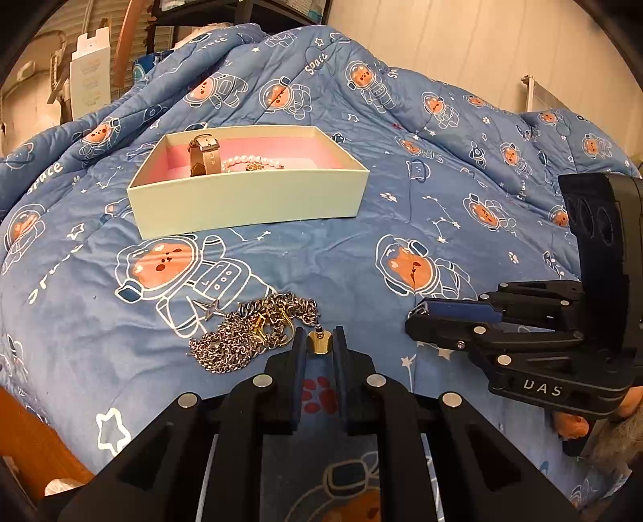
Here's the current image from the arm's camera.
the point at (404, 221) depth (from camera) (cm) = 25
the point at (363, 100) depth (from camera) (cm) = 44
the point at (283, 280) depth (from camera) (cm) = 16
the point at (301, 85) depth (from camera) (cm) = 38
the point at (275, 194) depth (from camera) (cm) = 18
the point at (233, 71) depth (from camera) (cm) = 31
